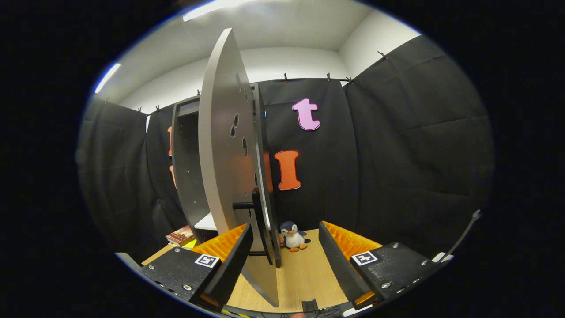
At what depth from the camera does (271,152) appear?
40.65 inches

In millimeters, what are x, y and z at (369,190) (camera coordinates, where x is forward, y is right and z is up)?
(943, 619, -217)

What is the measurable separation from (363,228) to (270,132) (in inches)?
45.41

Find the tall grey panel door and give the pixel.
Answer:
(223, 145)

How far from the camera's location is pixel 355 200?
3.365 feet

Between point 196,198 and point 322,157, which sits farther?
point 322,157

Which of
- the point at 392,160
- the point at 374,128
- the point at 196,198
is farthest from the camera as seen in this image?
the point at 374,128

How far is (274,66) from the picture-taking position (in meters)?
1.366

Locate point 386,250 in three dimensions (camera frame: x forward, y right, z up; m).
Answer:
(0.063, 0.068, -0.067)

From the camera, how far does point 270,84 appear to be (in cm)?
100.8

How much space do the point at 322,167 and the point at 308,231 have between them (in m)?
0.539

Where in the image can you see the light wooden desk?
[304, 274]

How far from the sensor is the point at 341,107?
3.331 feet

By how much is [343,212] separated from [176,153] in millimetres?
1169

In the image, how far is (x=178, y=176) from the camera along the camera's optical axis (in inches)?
18.37

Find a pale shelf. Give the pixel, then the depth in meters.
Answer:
(205, 223), 0.530 meters

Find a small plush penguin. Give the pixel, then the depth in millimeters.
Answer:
(292,236), 722 millimeters

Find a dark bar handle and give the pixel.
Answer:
[256, 221]

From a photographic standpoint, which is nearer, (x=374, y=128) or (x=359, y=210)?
(x=374, y=128)

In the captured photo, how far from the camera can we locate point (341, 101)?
1014 mm

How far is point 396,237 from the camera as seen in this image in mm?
646

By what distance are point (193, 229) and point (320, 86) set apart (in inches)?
54.67
